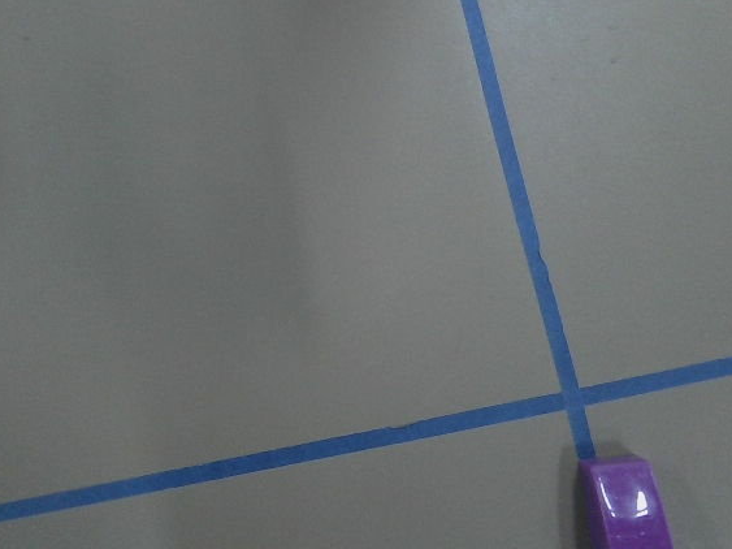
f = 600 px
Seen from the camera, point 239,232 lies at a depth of 363 mm.
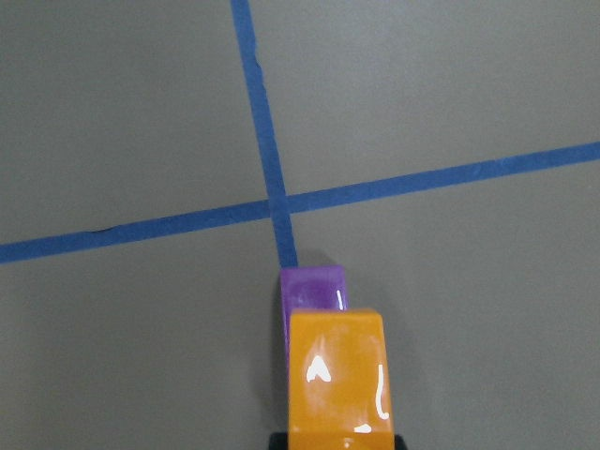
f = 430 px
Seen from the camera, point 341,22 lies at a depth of 241 mm.
